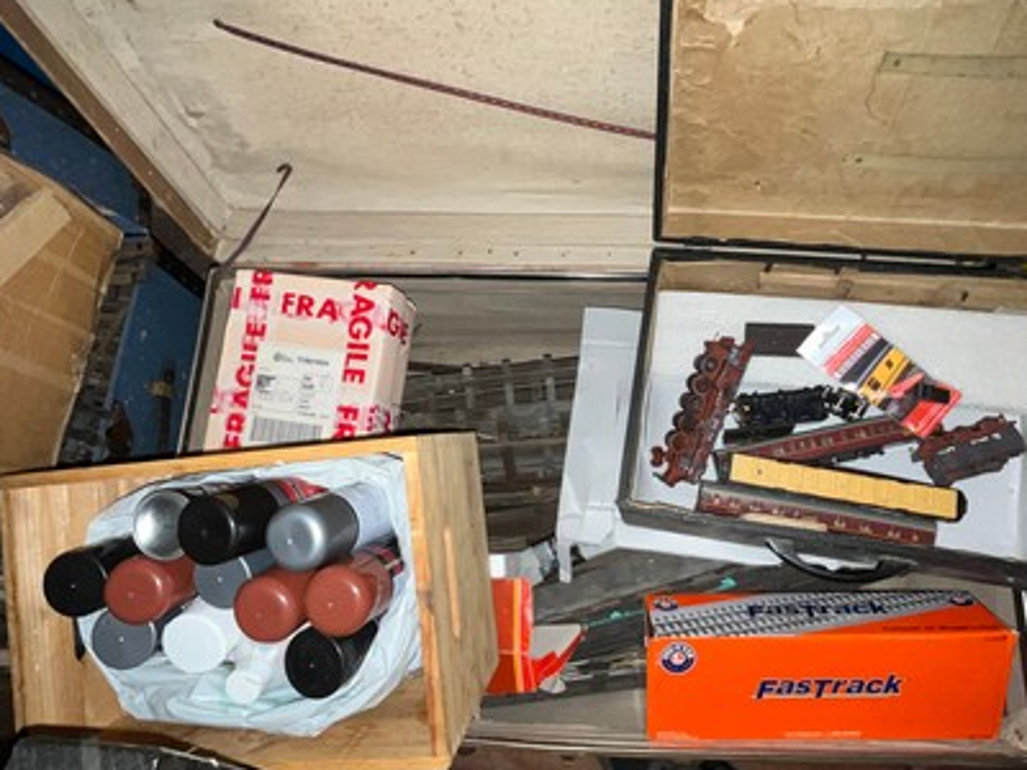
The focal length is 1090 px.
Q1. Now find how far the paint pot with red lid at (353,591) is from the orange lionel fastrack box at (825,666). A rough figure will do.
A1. 53 cm

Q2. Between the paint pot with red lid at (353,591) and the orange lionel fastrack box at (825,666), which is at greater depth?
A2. the orange lionel fastrack box

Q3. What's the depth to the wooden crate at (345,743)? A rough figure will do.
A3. 88 cm

